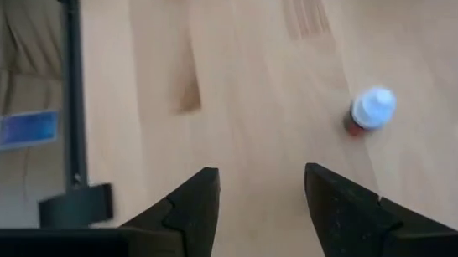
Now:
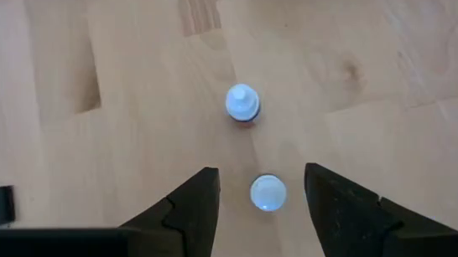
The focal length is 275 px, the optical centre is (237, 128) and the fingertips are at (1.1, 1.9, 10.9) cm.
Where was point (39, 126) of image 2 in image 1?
[140, 126]
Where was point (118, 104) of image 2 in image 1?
[220, 107]
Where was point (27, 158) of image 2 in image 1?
[126, 157]
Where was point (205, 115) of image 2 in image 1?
[312, 122]
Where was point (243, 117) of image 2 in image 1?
[370, 123]
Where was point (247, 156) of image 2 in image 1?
[361, 166]
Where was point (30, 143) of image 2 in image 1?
[130, 142]
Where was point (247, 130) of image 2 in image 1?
[361, 139]
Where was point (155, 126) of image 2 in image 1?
[258, 132]
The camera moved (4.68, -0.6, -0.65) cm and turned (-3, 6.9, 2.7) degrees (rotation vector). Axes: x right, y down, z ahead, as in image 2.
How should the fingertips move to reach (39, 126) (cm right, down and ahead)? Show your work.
Same point in image 1: (140, 126)
Lens distortion: small
Without the rotation = (140, 126) rotated by (3, -6.9, -2.7) degrees = (100, 117)
Disparity in x = 100 − 39 = 61 px
Pixels from centre = 100 − 237 = -137 px
Depth = (focal length × move right − pixels from centre × move ahead) / disparity = (275 × 4.68 − (-137) × (-0.65)) / 61 = (1287 − 89.05) / 61 = 1197.95 / 61 = 19.6 cm
Right of the camera = (x − centre x) × depth / focal length = (39 − 237) × 19.6 / 275 = -14.1 cm
Down from the camera = (y − centre y) × depth / focal length = (126 − 128) × 19.6 / 275 = -0.1 cm
Offset = (right, down, depth) − fingertips = (-14.1, -0.1, 19.6) − (1.1, 1.9, 10.9) = (-15.2, -2.0, 8.7) cm
Is that point where the fingertips would close? no
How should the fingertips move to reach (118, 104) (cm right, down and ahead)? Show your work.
Same point in image 1: (220, 107)
Lens distortion: small
Without the rotation = (220, 107) rotated by (3, -6.9, -2.7) degrees = (185, 94)
Disparity in x = 185 − 118 = 67 px
Pixels from centre = 185 − 237 = -52 px
Depth = (focal length × move right − pixels from centre × move ahead) / disparity = (275 × 4.68 − (-52) × (-0.65)) / 67 = (1287 − 33.8) / 67 = 1253.2 / 67 = 18.7 cm
Right of the camera = (x − centre x) × depth / focal length = (118 − 237) × 18.7 / 275 = -8.1 cm
Down from the camera = (y − centre y) × depth / focal length = (104 − 128) × 18.7 / 275 = -1.6 cm
Offset = (right, down, depth) − fingertips = (-8.1, -1.6, 18.7) − (1.1, 1.9, 10.9) = (-9.2, -3.5, 7.8) cm
Is that point where the fingertips would close? no
